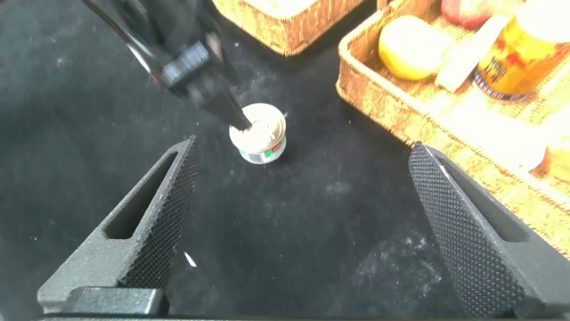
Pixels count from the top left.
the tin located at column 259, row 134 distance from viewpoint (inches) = 13
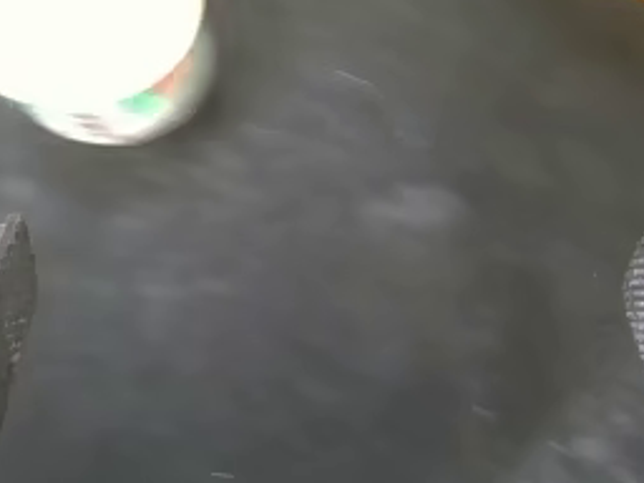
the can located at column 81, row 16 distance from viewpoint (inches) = 9
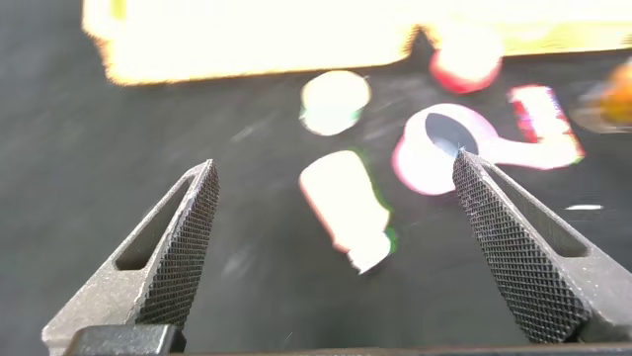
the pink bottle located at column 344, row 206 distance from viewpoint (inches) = 12
